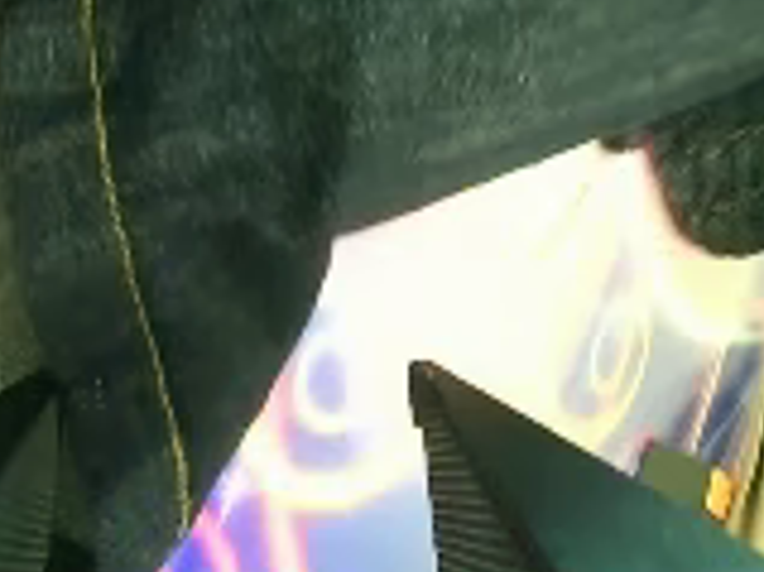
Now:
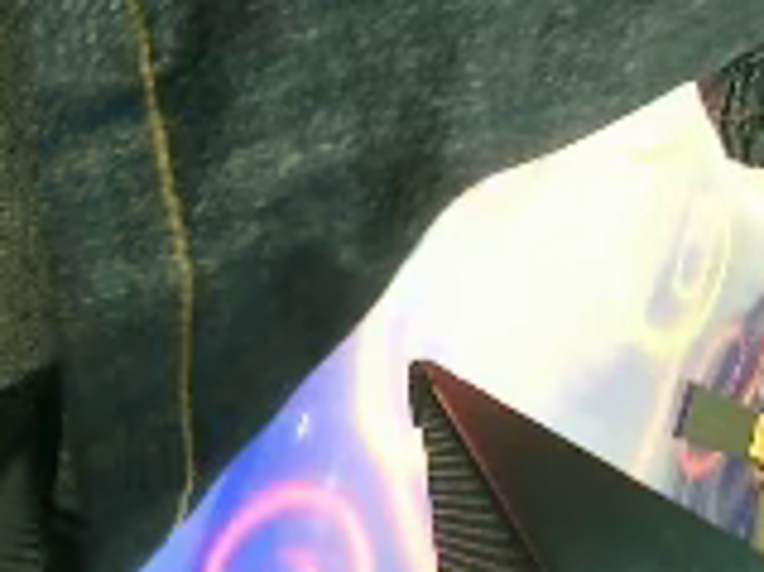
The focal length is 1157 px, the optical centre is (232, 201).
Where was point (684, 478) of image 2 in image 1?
hidden
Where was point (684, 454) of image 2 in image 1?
hidden
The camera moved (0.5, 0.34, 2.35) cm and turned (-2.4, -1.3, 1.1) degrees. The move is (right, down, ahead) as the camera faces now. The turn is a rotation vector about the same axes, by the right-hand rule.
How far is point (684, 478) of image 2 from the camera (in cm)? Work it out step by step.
Same point in image 1: hidden, so can't triangulate
Estimated depth ~ 45.5 cm
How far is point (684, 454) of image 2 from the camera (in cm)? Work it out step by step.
Same point in image 1: hidden, so can't triangulate
Estimated depth ~ 45.1 cm
